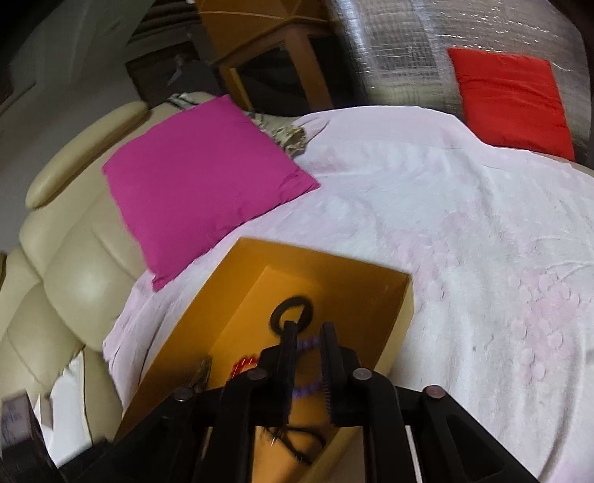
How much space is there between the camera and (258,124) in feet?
2.073

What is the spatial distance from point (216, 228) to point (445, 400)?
0.424m

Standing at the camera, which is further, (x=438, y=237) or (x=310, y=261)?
(x=438, y=237)

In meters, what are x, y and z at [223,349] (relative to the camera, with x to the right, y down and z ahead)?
(-0.088, 0.125, 0.252)

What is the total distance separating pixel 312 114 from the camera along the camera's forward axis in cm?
65.9

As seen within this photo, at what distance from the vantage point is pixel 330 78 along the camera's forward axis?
741 millimetres

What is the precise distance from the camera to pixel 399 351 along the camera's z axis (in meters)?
0.181

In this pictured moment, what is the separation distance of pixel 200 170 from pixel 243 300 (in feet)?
0.916

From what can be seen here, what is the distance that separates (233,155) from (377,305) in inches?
15.35

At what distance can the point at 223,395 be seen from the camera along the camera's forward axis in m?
0.063

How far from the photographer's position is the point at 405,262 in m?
0.250

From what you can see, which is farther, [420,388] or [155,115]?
[155,115]

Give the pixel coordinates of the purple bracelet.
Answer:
(307, 391)

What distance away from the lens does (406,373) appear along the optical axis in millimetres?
164

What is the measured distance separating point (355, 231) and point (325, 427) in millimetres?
243

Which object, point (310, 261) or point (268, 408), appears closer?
point (268, 408)

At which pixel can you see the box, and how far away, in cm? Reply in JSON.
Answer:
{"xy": [328, 259], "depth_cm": 20.7}

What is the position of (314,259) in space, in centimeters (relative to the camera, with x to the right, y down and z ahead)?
(1.6, 1.7, 22.4)

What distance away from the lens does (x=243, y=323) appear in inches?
10.48

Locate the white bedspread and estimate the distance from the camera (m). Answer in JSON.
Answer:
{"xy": [476, 244], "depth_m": 0.228}
